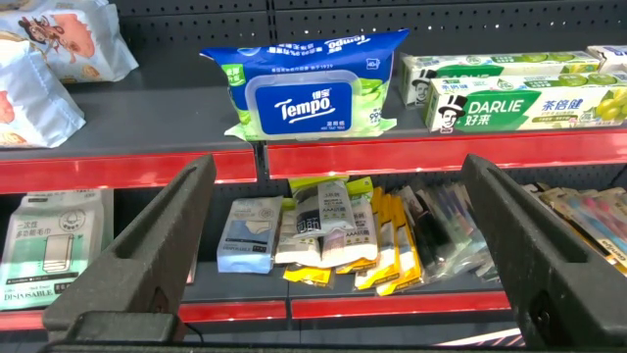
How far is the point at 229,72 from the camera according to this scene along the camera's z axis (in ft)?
1.033

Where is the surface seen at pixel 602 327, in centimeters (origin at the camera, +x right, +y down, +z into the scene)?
(6.0, 3.0, 6.6)

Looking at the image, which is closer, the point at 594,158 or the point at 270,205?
the point at 594,158

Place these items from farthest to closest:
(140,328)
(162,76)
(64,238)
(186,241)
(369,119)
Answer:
(64,238) > (162,76) > (369,119) > (186,241) > (140,328)

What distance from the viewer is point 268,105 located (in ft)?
1.086

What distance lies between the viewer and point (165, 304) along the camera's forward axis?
0.086 m

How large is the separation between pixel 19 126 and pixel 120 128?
0.100m

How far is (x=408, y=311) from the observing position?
0.659 meters

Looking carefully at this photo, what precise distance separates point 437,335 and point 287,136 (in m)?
0.777

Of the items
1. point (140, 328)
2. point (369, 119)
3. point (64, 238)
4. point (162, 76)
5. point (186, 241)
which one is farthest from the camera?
point (64, 238)

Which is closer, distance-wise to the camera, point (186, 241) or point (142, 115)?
point (186, 241)

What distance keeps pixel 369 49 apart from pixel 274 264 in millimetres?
524

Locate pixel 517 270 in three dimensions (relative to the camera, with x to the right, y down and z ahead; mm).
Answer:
(61, 27, 94)

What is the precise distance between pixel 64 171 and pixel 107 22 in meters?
0.225

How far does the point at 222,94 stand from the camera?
0.462m

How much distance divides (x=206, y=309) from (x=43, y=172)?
16.24 inches

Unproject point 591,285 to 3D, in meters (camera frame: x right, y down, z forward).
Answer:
(0.064, 0.024, 0.072)

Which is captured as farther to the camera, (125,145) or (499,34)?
(499,34)

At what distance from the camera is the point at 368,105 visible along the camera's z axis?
33.3 cm

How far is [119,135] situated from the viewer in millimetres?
402

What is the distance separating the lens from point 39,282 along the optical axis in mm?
685

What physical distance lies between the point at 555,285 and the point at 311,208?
0.652 meters

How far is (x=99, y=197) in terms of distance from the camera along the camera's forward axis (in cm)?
74.8
